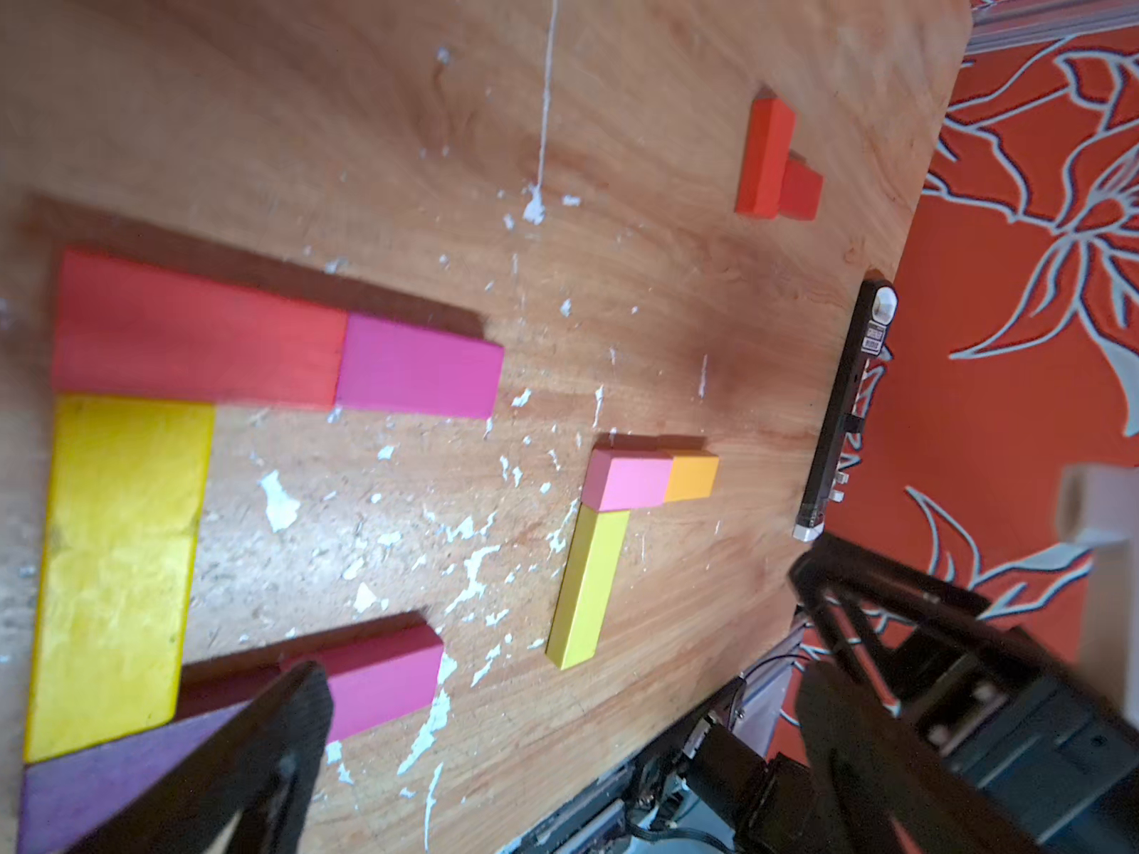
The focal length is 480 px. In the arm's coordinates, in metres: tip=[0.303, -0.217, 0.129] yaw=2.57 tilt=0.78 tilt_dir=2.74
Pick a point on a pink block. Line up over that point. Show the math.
Pink block: at (408, 368)
Where the gripper would land: (343, 485)
Offset right in the picture ≈ 0.021 m
Offset up in the picture ≈ 0.039 m
Picture right, in the arm's axes = (cos(yaw), sin(yaw)) = (cos(2.57), sin(2.57)) = (-0.841, 0.541)
Picture up, in the arm's axes = (-sin(yaw), cos(yaw)) = (-0.541, -0.841)
Move = offset right · picture right + offset up · picture up = 0.021 · (-0.841, 0.541) + 0.039 · (-0.541, -0.841) = (-0.039, -0.021) m
New position = tip + move = (0.303, -0.217) + (-0.039, -0.021) = (0.264, -0.238) m
Length of the move = √((-0.039)² + (-0.021)²) = 0.044 m
Lined up to begin with (within 0.02 m)? 0.044 ≥ 0.02, so no
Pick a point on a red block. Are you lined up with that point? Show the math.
Red block: at (156, 333)
Where the gripper would land: (343, 485)
Offset right in the picture ≈ -0.040 m
Offset up in the picture ≈ 0.057 m
Picture right, in the arm's axes = (cos(yaw), sin(yaw)) = (cos(2.57), sin(2.57)) = (-0.841, 0.541)
Picture up, in the arm's axes = (-sin(yaw), cos(yaw)) = (-0.541, -0.841)
Move = offset right · picture right + offset up · picture up = -0.040 · (-0.841, 0.541) + 0.057 · (-0.541, -0.841) = (0.003, -0.070) m
New position = tip + move = (0.303, -0.217) + (0.003, -0.070) = (0.306, -0.287) m
Length of the move = √(0.003² + (-0.070)²) = 0.070 m
Lined up (within 0.02 m)? 0.070 ≥ 0.02, so no
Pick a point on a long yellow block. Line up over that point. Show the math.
Long yellow block: at (133, 449)
Where the gripper would land: (343, 485)
Offset right in the picture ≈ -0.051 m
Offset up in the picture ≈ 0.033 m
Picture right, in the arm's axes = (cos(yaw), sin(yaw)) = (cos(2.57), sin(2.57)) = (-0.841, 0.541)
Picture up, in the arm's axes = (-sin(yaw), cos(yaw)) = (-0.541, -0.841)
Move = offset right · picture right + offset up · picture up = -0.051 · (-0.841, 0.541) + 0.033 · (-0.541, -0.841) = (0.025, -0.055) m
New position = tip + move = (0.303, -0.217) + (0.025, -0.055) = (0.328, -0.272) m
Length of the move = √(0.025² + (-0.055)²) = 0.060 m
Lined up to begin with (within 0.02 m)? 0.060 ≥ 0.02, so no
